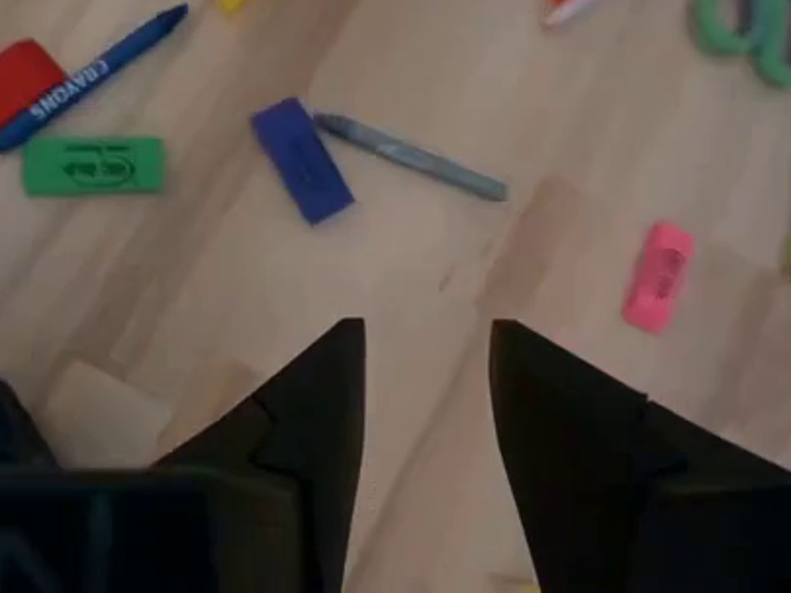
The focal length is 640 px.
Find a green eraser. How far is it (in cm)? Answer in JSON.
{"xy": [94, 167], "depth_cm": 23.1}
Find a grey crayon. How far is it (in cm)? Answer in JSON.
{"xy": [412, 161], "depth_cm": 26.6}
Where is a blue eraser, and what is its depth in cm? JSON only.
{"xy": [302, 161], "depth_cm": 25.2}
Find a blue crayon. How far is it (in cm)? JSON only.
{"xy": [91, 77], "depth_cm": 23.2}
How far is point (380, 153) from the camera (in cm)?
26.6
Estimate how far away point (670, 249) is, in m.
0.30
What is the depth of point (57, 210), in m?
0.23
